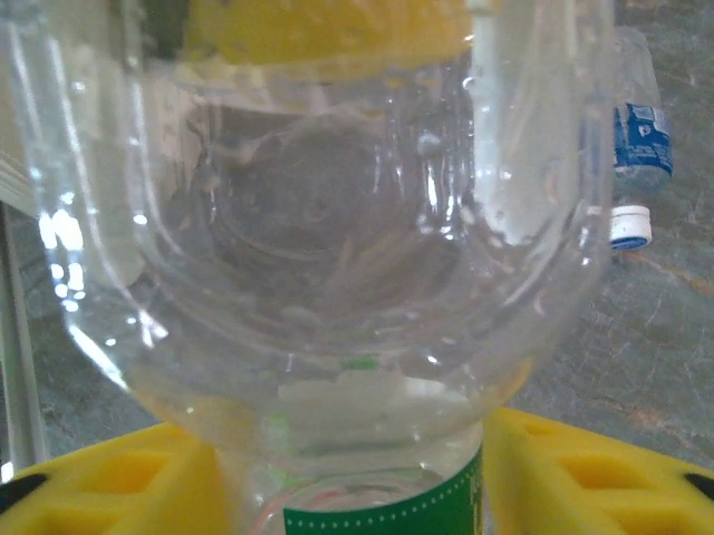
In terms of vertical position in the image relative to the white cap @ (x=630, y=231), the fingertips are further down.
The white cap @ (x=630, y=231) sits 26.4 cm from the gripper's fingertips.
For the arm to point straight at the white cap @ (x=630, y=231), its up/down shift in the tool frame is 3.2 cm down.
